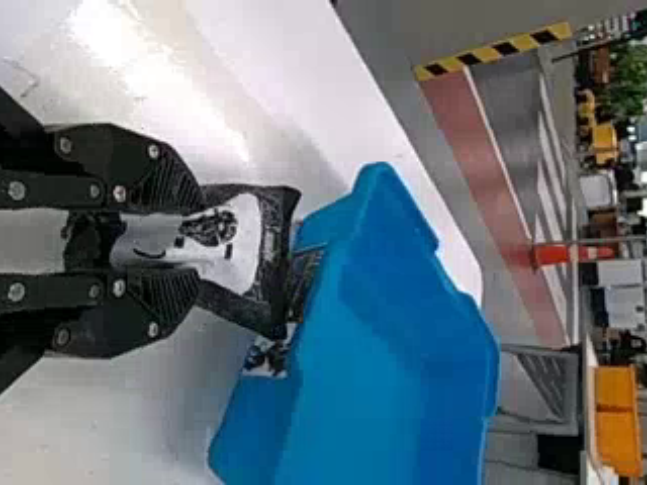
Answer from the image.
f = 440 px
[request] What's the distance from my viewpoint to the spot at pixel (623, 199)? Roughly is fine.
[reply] about 865cm
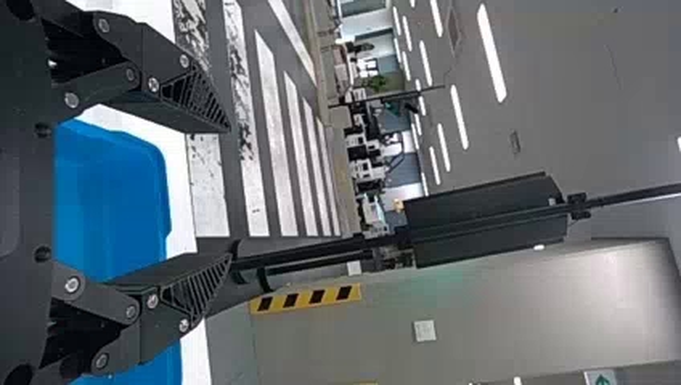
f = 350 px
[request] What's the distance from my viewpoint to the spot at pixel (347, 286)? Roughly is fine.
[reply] about 237cm
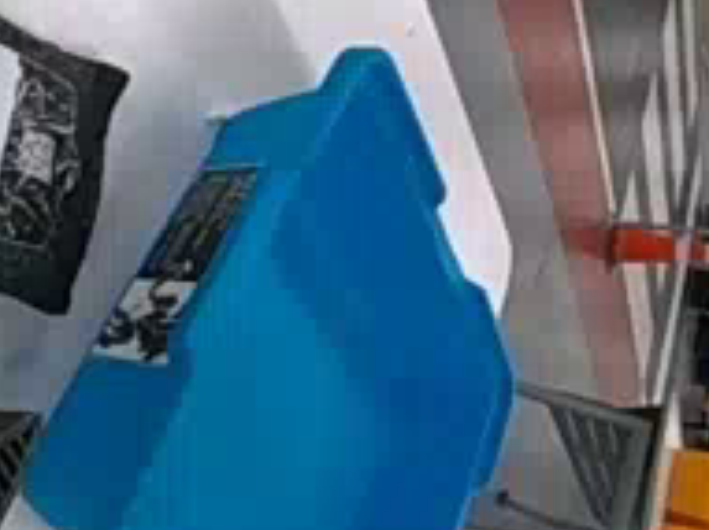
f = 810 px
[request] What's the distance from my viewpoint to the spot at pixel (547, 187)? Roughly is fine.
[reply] about 369cm
